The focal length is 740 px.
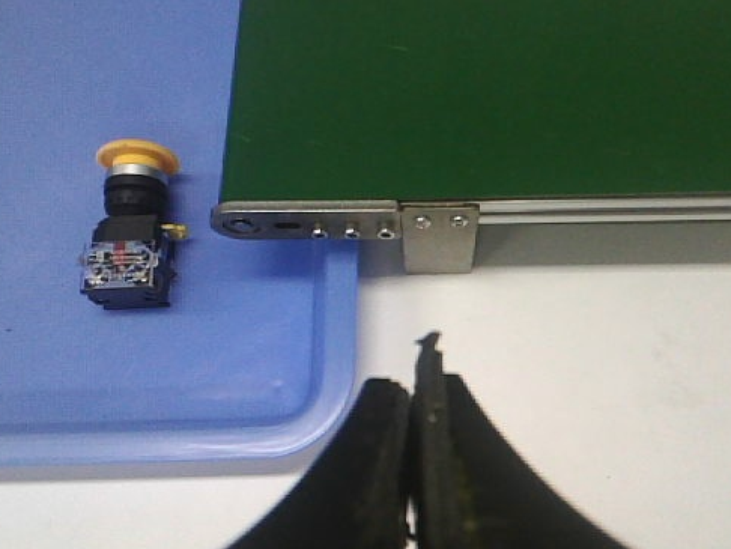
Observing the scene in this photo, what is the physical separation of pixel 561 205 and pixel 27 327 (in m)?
0.26

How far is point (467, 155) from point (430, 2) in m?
0.09

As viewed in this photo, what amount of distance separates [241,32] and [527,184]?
0.502ft

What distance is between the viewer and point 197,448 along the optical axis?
12.50 inches

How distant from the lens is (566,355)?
35.0cm

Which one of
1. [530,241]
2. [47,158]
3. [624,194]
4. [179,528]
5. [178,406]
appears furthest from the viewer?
[47,158]

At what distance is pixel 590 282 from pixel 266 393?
0.17m

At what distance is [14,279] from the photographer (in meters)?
0.38

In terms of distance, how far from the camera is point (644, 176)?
30.1 centimetres

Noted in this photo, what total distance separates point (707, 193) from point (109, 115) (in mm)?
307

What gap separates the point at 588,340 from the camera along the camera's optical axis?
352 mm

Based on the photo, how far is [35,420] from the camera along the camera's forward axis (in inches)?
13.82

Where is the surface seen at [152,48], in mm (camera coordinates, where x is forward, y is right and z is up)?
(427, -121, 128)

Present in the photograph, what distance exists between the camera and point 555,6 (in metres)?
0.34

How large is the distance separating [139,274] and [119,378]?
5.1 centimetres

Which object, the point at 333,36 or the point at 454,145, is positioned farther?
the point at 333,36

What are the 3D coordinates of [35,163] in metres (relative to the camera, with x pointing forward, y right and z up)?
(0.402, -0.174, 0.059)

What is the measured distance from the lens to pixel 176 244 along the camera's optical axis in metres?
0.38

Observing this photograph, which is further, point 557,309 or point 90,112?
point 90,112

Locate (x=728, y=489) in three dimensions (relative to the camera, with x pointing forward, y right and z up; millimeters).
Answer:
(322, 161, -95)

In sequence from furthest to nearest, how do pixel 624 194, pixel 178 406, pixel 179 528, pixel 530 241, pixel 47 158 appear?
pixel 47 158 → pixel 530 241 → pixel 178 406 → pixel 179 528 → pixel 624 194

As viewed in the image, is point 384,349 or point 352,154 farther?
point 384,349

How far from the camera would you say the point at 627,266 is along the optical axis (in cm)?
36.4
